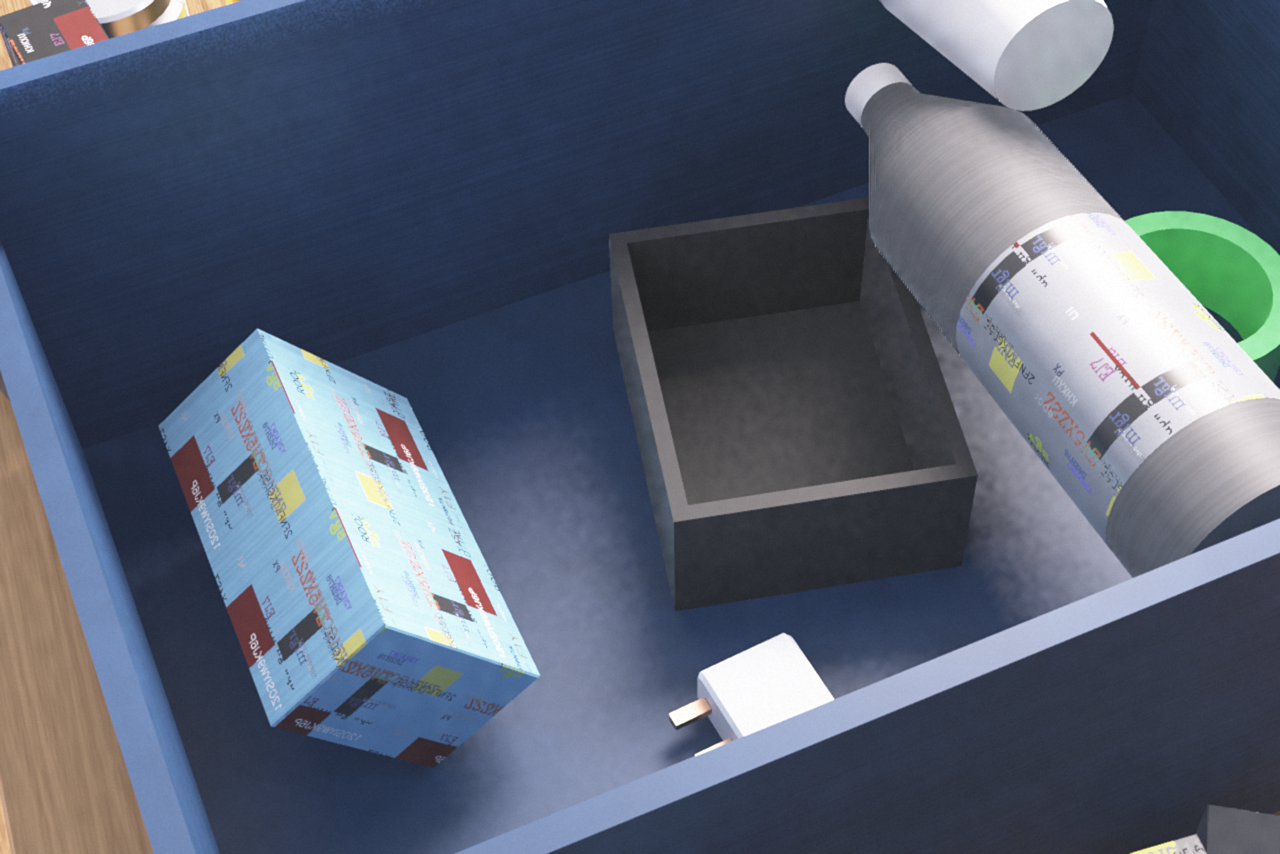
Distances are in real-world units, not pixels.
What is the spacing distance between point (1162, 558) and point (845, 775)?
0.182m

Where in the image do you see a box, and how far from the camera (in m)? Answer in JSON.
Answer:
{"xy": [343, 556], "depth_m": 0.765}

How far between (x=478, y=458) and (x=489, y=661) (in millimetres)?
165

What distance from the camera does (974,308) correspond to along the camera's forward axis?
816 mm

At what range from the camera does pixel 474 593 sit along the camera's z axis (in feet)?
2.691

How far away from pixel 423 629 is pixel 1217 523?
296 mm

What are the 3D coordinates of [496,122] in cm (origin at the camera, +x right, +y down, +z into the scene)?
(-6.5, -13.7, 89.9)

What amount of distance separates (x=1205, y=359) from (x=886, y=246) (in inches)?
6.60

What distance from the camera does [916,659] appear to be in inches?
33.86

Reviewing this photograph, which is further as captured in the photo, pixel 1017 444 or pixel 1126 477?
pixel 1017 444

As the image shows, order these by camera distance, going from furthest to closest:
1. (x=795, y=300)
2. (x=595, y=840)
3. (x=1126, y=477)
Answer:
1. (x=795, y=300)
2. (x=1126, y=477)
3. (x=595, y=840)

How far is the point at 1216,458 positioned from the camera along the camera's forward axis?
2.376 feet

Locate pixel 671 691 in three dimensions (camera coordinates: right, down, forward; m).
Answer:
(0.013, 0.113, 0.853)

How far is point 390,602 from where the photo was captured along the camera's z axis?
757 mm

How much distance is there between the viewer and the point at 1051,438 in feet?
2.564

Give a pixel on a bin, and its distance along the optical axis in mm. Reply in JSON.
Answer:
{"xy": [786, 406], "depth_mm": 945}

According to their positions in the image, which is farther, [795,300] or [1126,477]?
[795,300]

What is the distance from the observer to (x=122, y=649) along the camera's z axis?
61.6 centimetres

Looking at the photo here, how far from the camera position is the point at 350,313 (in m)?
0.951
